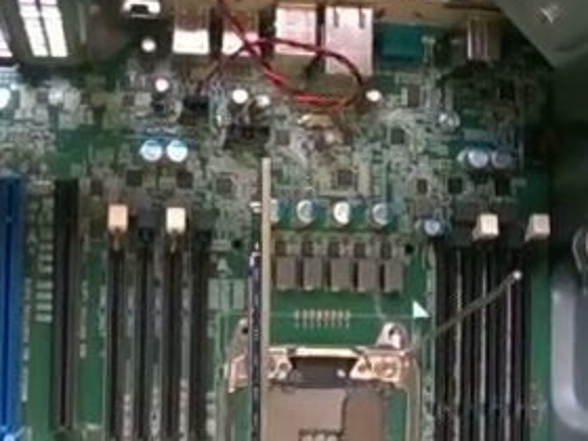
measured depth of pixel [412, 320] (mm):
322
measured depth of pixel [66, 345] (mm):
289
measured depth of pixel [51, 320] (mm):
292
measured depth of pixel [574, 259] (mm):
326
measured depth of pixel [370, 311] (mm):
318
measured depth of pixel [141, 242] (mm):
296
